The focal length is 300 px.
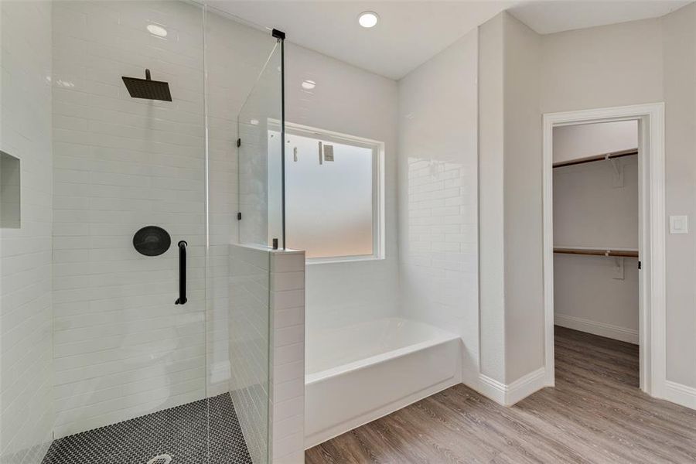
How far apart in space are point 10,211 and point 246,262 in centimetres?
97

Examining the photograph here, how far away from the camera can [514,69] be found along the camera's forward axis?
2123mm

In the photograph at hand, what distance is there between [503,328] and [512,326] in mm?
90

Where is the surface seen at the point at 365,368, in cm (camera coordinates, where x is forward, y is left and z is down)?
(181, -11, 83)

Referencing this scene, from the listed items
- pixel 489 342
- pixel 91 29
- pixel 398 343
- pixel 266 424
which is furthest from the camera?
pixel 398 343

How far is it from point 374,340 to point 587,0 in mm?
2984

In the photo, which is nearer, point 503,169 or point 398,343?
point 503,169

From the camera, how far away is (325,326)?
8.30 ft

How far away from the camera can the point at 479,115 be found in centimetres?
223

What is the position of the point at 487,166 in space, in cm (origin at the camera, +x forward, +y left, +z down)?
(218, -103, -48)

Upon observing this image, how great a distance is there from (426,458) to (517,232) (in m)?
1.55

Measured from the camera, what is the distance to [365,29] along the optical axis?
2.25 m

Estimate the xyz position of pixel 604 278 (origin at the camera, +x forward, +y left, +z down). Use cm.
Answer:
(329, -285, 51)

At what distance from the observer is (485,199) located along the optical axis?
2.20 metres

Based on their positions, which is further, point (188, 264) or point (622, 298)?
point (622, 298)

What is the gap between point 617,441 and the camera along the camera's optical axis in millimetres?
1646

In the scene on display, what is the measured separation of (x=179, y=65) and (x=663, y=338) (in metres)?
3.76

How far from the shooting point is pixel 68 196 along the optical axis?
1612 mm

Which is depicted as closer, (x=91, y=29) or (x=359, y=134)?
(x=91, y=29)

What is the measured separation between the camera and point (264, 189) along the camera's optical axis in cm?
157

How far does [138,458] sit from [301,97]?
2.55 metres

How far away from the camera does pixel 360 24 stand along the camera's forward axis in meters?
2.19

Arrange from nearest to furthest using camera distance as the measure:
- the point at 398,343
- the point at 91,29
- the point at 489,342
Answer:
1. the point at 91,29
2. the point at 489,342
3. the point at 398,343
